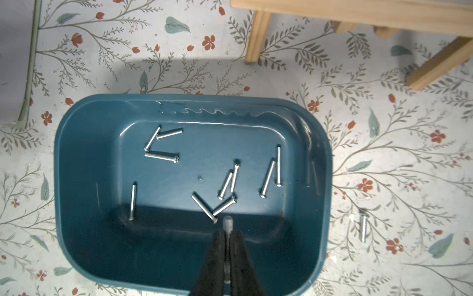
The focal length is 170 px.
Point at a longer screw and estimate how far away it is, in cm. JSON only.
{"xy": [230, 200], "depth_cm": 20.4}
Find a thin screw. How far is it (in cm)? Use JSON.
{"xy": [273, 161], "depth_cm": 20.0}
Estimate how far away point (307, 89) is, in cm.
19.8
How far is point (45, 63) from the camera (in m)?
0.22
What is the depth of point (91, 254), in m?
0.17
